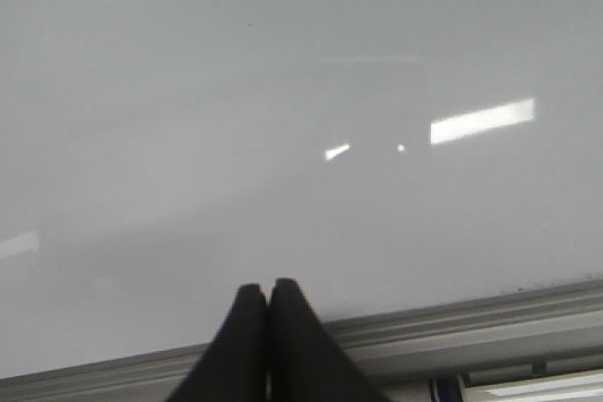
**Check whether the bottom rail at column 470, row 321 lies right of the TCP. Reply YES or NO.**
YES

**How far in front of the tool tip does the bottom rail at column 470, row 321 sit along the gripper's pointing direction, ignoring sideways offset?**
35 millimeters

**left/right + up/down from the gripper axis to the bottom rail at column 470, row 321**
right by 57 millimeters and down by 25 millimeters

